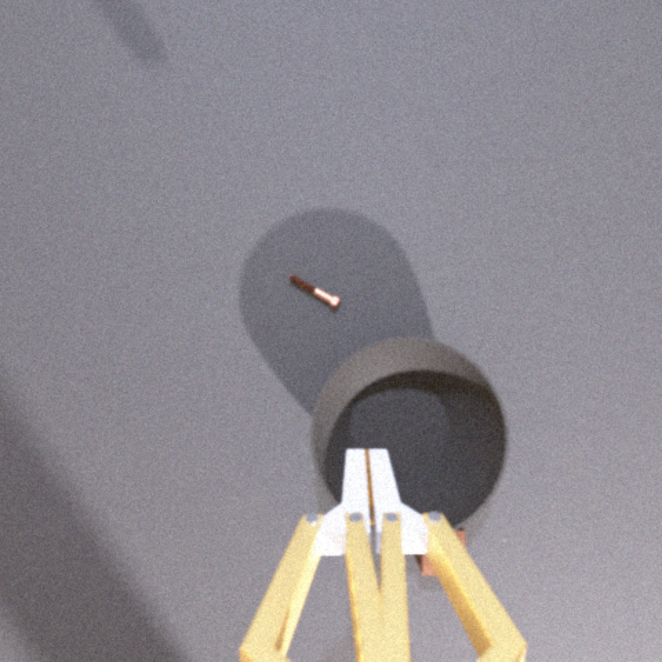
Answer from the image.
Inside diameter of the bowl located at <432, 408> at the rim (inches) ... 5.0
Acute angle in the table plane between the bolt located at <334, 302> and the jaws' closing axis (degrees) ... 30
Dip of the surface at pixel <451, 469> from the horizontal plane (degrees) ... 57
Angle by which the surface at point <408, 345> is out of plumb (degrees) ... 17
